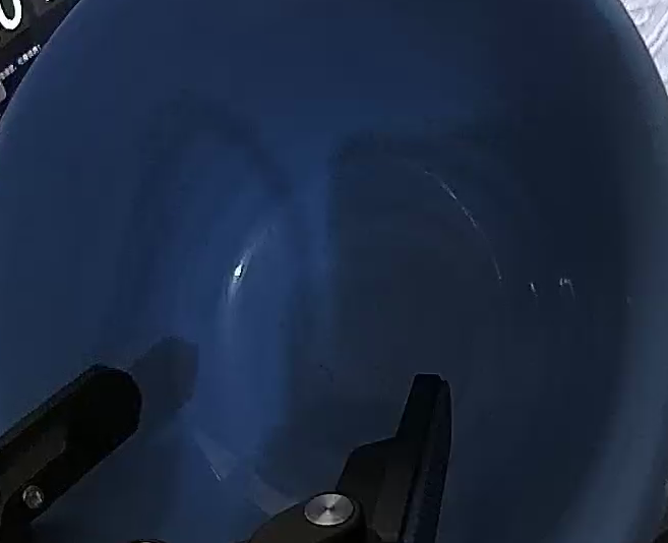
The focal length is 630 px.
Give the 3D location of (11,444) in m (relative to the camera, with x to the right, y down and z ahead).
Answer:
(-0.070, 0.036, 0.117)

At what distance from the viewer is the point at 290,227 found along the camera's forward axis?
0.172 meters

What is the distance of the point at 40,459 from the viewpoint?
11.9 cm

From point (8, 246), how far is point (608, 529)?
0.151 metres

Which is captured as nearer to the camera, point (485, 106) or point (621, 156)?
point (621, 156)

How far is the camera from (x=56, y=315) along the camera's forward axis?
15.7cm

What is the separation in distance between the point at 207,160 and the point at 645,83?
0.402 feet

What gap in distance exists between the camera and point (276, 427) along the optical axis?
163 mm

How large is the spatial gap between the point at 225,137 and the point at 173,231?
3.0 cm

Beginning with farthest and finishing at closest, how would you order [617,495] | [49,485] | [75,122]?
[75,122] > [49,485] > [617,495]

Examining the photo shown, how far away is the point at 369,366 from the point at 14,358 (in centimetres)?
9.3

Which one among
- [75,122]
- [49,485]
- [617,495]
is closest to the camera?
[617,495]

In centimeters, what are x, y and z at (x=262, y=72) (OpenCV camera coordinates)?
(-2.0, -4.9, 15.2)

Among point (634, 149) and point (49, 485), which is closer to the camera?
point (634, 149)

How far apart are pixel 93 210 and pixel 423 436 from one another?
111 millimetres

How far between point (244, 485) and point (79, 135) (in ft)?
0.327

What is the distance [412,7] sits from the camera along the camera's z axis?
0.398 ft

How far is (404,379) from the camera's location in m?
0.148

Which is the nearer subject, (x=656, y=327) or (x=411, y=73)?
(x=656, y=327)

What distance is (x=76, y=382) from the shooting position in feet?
0.442

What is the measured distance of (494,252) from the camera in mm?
139

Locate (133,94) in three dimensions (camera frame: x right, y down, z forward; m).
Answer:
(-0.054, -0.044, 0.154)

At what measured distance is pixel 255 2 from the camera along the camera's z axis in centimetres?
13.7
